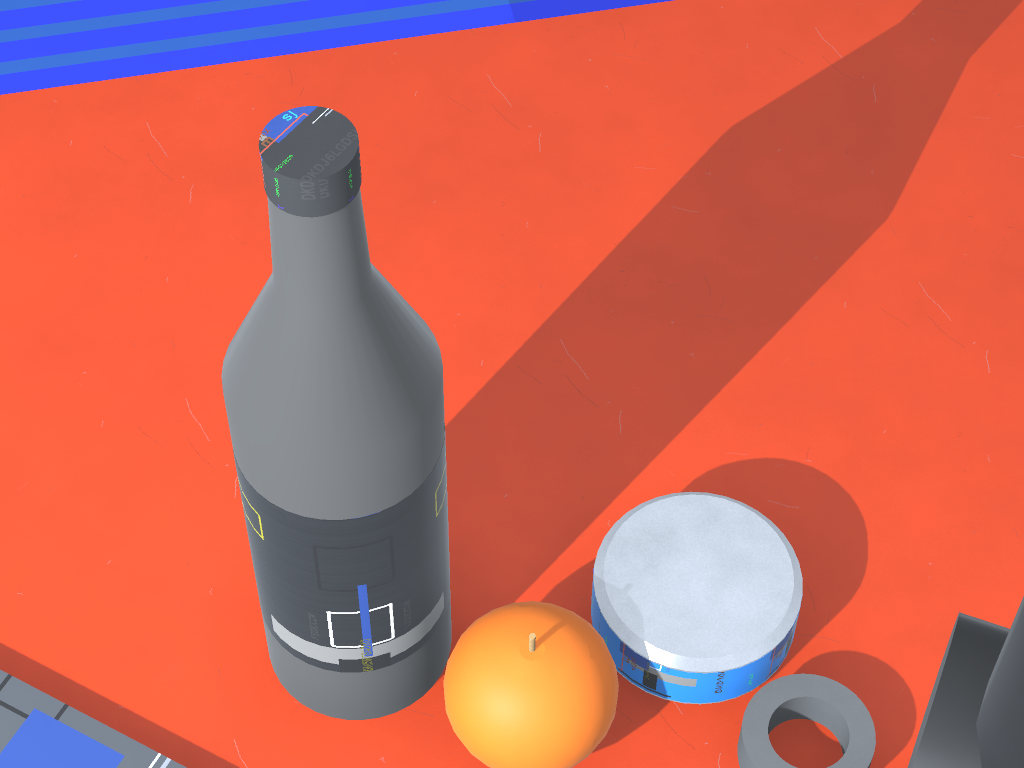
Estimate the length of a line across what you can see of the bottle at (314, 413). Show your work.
Physical size ~ 7.3 cm
Edge pixels: (228, 417), (443, 408)
Apparent size = sqrt((443 - 228)**2 + (417 - 408)**2) = 215 px
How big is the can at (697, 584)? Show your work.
Physical size ~ 8.7 cm
Edge pixels: (674, 700), (715, 494)
Apparent size = sqrt((715 - 674)**2 + (700 - 494)**2) = 210 px
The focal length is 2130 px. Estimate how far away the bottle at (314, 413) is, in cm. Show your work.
Depth = focal length * physical size / apparent size = 2130 * 7.3 / 215 = 72.3 cm
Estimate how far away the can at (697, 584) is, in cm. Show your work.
Depth = focal length * physical size / apparent size = 2130 * 8.7 / 210 = 88.2 cm
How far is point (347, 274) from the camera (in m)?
0.67
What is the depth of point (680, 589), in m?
0.86
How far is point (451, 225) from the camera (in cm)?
101.4
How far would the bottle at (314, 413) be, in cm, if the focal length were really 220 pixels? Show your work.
Depth = focal length * physical size / apparent size = 220 * 7.3 / 215 = 7.5 cm
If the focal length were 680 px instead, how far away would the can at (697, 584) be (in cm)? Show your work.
Depth = focal length * physical size / apparent size = 680 * 8.7 / 210 = 28.2 cm
